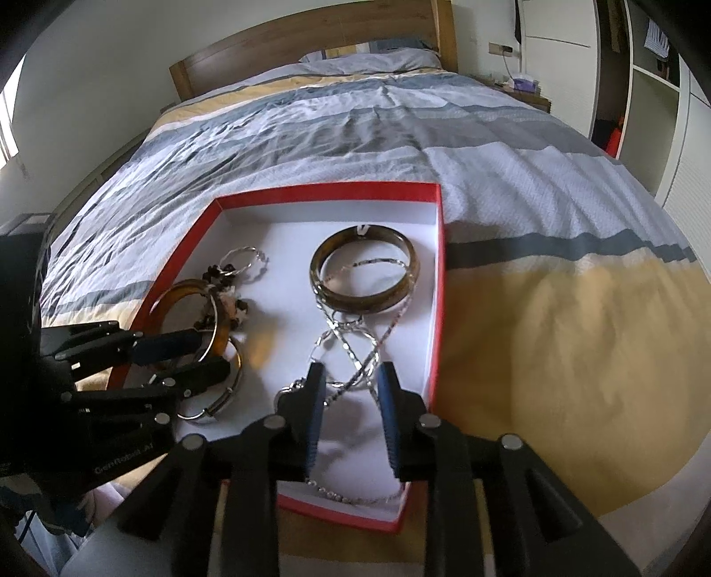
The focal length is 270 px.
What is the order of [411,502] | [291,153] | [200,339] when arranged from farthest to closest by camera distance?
[291,153]
[200,339]
[411,502]

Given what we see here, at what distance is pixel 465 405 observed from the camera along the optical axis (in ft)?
0.397

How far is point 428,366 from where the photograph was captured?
0.445ft

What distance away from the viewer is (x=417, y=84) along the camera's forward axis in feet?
2.194

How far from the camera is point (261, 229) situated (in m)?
0.240

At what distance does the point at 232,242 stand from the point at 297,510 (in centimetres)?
22.6

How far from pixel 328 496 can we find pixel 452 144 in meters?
0.377

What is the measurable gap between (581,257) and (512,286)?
76mm

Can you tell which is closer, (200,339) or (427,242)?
(200,339)

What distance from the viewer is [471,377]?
129 mm

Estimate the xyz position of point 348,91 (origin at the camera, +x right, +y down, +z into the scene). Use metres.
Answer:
(-0.010, -0.655, 0.683)

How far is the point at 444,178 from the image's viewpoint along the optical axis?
0.787 feet

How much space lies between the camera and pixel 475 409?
118mm

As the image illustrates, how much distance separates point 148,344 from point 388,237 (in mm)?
183

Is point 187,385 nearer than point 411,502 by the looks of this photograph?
No

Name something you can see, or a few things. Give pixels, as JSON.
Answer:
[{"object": "brown bangle", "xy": [365, 275]}]

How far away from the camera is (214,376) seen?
0.488ft

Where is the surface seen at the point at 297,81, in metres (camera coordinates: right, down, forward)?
(-0.259, -1.045, 0.984)
